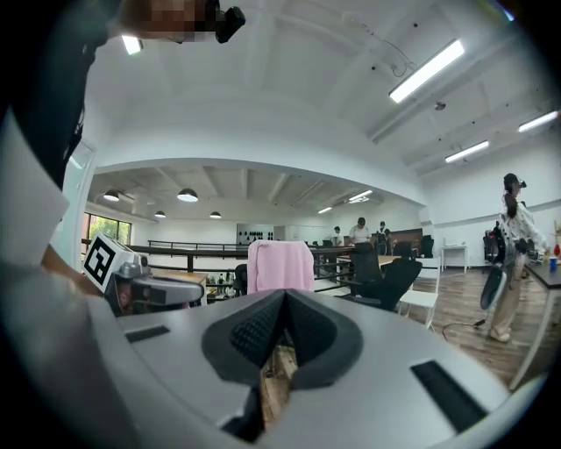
1. Camera distance of point (380, 277)?
Approximately 5.5 feet.
2. What depth does the camera see point (316, 109) at?
Its depth is about 7.4 feet.
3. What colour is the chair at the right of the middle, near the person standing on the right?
White
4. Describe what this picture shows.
A wide-angle view from a gripper shows a large white room with ceiling lights, a pink cloth ahead, chairs, desks and several people.
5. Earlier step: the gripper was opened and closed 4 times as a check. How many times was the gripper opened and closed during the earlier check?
The gripper was opened and closed 4 times.
6. Compute the norm of the vector from point (395, 171) to the spot at (280, 266).
Around 13.6 feet.
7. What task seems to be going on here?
Possibly handling a pink cloth with a gripper
8. distance camera the spot at (280, 266)
About 2.3 feet.
